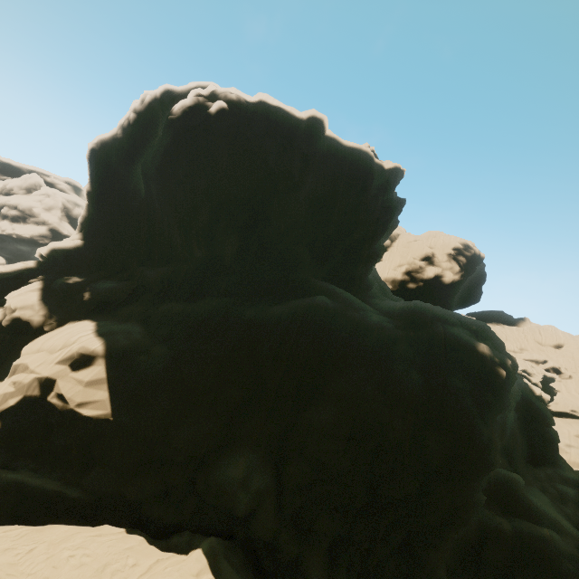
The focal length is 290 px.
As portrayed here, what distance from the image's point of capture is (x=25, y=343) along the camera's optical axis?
23.3 meters

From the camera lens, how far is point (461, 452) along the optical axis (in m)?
18.5

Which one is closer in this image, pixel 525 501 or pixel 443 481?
pixel 443 481

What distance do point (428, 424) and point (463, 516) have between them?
238 inches

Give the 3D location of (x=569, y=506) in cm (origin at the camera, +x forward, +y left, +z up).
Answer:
(2669, -2581, -1997)

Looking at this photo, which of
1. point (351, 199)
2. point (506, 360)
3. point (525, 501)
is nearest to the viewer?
point (506, 360)

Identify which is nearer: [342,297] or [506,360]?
[506,360]

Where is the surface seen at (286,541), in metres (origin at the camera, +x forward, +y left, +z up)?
(17.64, 0.19, -15.35)

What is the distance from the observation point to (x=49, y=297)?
25500 mm

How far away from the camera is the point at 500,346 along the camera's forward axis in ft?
82.7

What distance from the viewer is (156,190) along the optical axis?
2795cm

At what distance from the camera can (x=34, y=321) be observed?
23.3 meters

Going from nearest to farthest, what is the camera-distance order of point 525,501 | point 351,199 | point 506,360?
1. point 506,360
2. point 525,501
3. point 351,199

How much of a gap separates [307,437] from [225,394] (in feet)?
23.2

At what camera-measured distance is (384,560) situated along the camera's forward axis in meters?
18.7

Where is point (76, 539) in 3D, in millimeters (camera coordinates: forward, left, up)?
(13336, 9814, -11523)

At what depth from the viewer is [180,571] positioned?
41.9ft

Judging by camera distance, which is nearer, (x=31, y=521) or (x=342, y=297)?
(x=31, y=521)

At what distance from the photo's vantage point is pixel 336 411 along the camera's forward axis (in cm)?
2131

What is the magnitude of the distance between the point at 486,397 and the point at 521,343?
70.9 m

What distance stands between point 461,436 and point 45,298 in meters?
34.3

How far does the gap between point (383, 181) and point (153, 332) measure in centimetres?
3326

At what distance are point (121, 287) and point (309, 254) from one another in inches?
762
